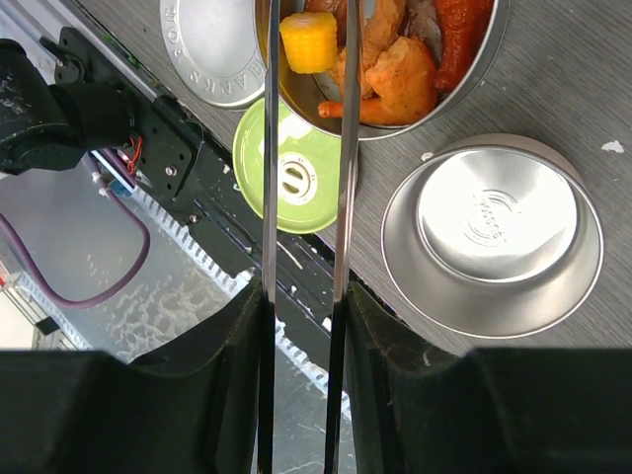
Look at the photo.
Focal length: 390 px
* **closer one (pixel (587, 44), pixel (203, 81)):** pixel (587, 44)
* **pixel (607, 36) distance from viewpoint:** 20.6 cm
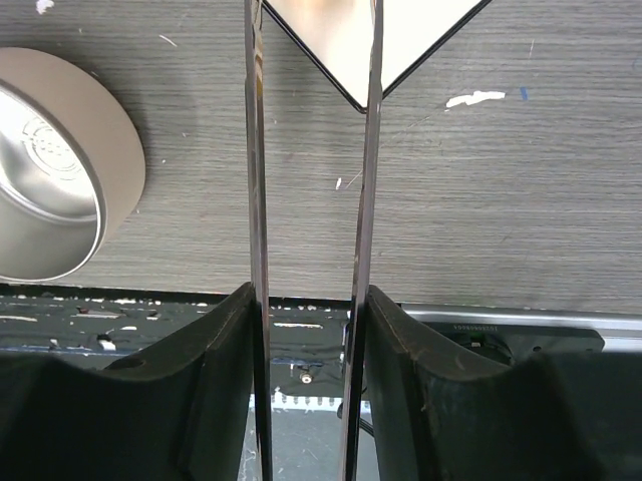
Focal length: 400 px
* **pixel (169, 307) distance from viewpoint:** 31.4 cm
